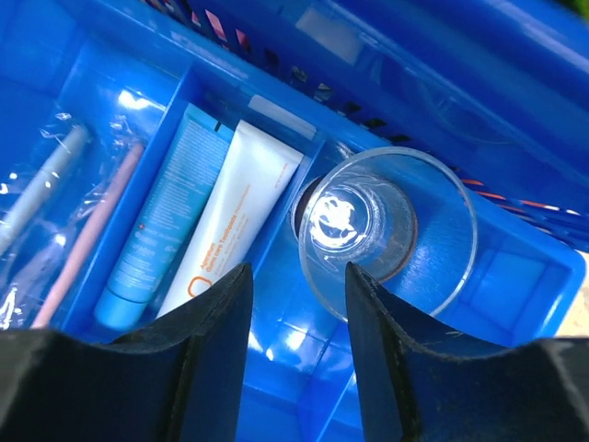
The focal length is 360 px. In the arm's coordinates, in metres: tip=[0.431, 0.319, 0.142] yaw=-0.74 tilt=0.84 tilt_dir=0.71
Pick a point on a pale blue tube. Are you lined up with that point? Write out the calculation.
Pale blue tube: pixel (189, 172)
Spot straight below the gripper: (278, 243)
Offset right in the image ≈ -0.059 m
Offset up in the image ≈ 0.049 m
Image right, in the arm's axes = (cos(yaw), sin(yaw)) = (cos(-0.74), sin(-0.74)) = (0.738, -0.674)
Image up, in the arm's axes = (-sin(yaw), cos(yaw)) = (0.674, 0.738)
Move = offset right × image right + offset up × image up = -0.059 × (0.738, -0.674) + 0.049 × (0.674, 0.738) = (-0.011, 0.076) m
New position = tip + move = (0.431, 0.319) + (-0.011, 0.076) = (0.420, 0.395) m
Distance to move = √((-0.011)² + 0.076²) = 0.077 m
Lined up (within 0.02 m)? 0.077 ≥ 0.02, so no
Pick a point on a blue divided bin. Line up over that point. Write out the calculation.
Blue divided bin: pixel (72, 54)
Spot straight below the gripper: (278, 243)
Offset right in the image ≈ -0.130 m
Offset up in the image ≈ 0.122 m
Image right, in the arm's axes = (cos(yaw), sin(yaw)) = (cos(-0.74), sin(-0.74)) = (0.738, -0.674)
Image up, in the arm's axes = (-sin(yaw), cos(yaw)) = (0.674, 0.738)
Move = offset right × image right + offset up × image up = -0.130 × (0.738, -0.674) + 0.122 × (0.674, 0.738) = (-0.014, 0.178) m
New position = tip + move = (0.431, 0.319) + (-0.014, 0.178) = (0.417, 0.497) m
Distance to move = √((-0.014)² + 0.178²) = 0.179 m
Lined up already (within 0.02 m)? 0.179 ≥ 0.02, so no
